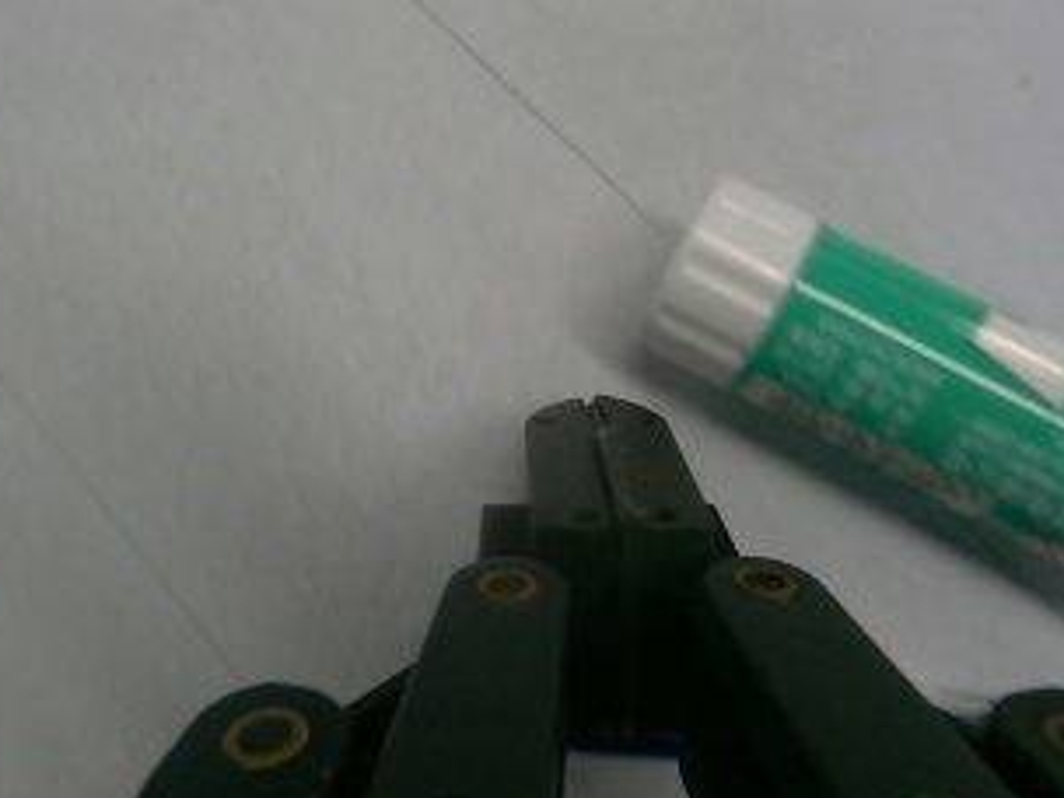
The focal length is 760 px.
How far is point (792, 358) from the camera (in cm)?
9.4
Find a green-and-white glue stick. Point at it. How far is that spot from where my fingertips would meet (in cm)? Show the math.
Where the fingertips would meet: pixel (580, 463), depth ~ 11.2 cm
Green-and-white glue stick: pixel (1058, 449), depth ~ 8.8 cm
Forward = object depth - fingertip depth = 8.8 - 11.2 = -2.4 cm
Right of the fingertips ~ 5.4 cm
Down from the fingertips ~ -0.3 cm
Straight-line distance = sqrt(forward**2 + right**2 + down**2) = sqrt((-2.4)**2 + 5.4**2 + (-0.3)**2) = 5.9 cm
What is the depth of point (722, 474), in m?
0.113
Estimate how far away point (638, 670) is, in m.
0.076
